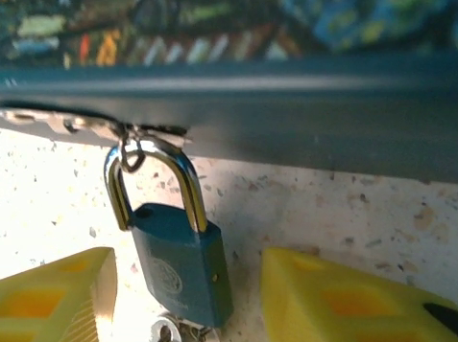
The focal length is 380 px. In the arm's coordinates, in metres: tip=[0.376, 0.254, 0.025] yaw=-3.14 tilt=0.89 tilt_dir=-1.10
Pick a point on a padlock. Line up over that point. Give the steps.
Padlock: at (178, 259)
Going straight down, the gripper lands at: (187, 265)
Gap right in the picture ≈ 0.004 m
Gap up in the picture ≈ 0.002 m
Picture right, in the arm's axes = (cos(yaw), sin(yaw)) = (cos(-3.14), sin(-3.14)) = (-1.000, -0.002)
Picture up, in the arm's axes = (-sin(yaw), cos(yaw)) = (0.002, -1.000)
Move = gap right × picture right + gap up × picture up = 0.004 × (-1.000, -0.002) + 0.002 × (0.002, -1.000) = (-0.004, -0.002) m
Goal = tip + move = (0.376, 0.254) + (-0.004, -0.002) = (0.372, 0.252) m
Length of the move = √((-0.004)² + (-0.002)²) = 0.004 m
Lined up to begin with (within 0.02 m)? 0.004 < 0.02, so yes
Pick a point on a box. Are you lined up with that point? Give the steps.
Box: at (277, 108)
Going straight down, the gripper lands at: (187, 265)
Gap right in the picture ≈ 0.039 m
Gap up in the picture ≈ 0.017 m
Picture right, in the arm's axes = (cos(yaw), sin(yaw)) = (cos(-3.14), sin(-3.14)) = (-1.000, -0.002)
Picture up, in the arm's axes = (-sin(yaw), cos(yaw)) = (0.002, -1.000)
Move = gap right × picture right + gap up × picture up = 0.039 × (-1.000, -0.002) + 0.017 × (0.002, -1.000) = (-0.039, -0.017) m
Goal = tip + move = (0.376, 0.254) + (-0.039, -0.017) = (0.337, 0.237) m
Length of the move = √((-0.039)² + (-0.017)²) = 0.043 m
Lined up (within 0.02 m)? 0.043 ≥ 0.02, so no
